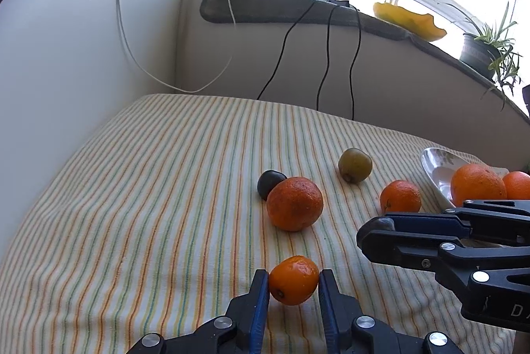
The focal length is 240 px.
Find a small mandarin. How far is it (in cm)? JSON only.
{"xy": [293, 280], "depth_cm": 10.8}
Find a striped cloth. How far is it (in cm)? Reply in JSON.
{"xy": [141, 197], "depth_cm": 15.9}
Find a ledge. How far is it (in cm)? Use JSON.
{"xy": [295, 13], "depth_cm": 33.8}
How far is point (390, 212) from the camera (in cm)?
14.7
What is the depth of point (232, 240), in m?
0.151
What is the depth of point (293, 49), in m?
0.385
